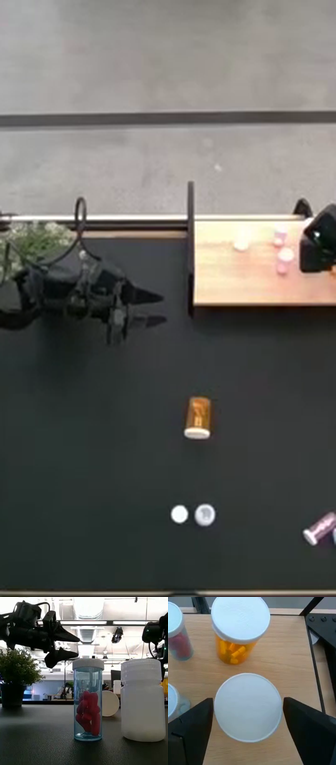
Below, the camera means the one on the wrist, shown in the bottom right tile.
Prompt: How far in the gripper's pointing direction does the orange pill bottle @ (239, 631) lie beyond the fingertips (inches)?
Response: 0.8 in

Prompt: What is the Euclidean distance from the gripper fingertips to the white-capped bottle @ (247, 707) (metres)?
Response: 0.016 m

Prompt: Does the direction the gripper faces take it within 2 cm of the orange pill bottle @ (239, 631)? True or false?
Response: false

